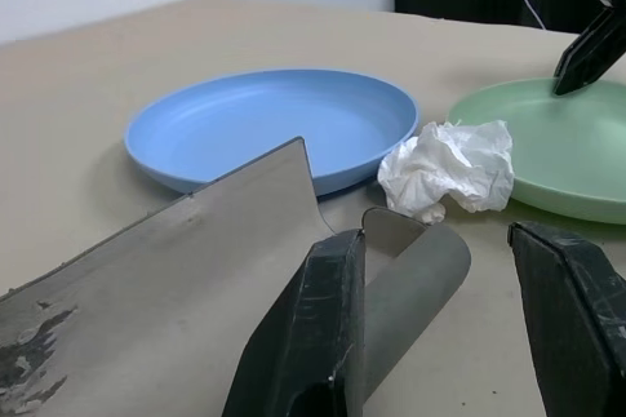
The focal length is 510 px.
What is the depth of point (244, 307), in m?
0.22
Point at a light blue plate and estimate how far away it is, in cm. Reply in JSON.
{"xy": [208, 127], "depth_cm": 37.0}
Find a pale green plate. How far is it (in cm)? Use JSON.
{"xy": [612, 152], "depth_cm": 34.8}
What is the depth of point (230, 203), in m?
0.20
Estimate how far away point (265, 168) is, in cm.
21.5
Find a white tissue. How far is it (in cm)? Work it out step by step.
Position in the image: (457, 162)
Edges: (378, 175), (511, 169)
Apparent span = √((511 - 378)² + (175 - 169)²) = 133 px
Actual span ≈ 6.6 cm
Depth = focal length · actual span / apparent span = 510 · 6.6 / 133 = 25.3 cm
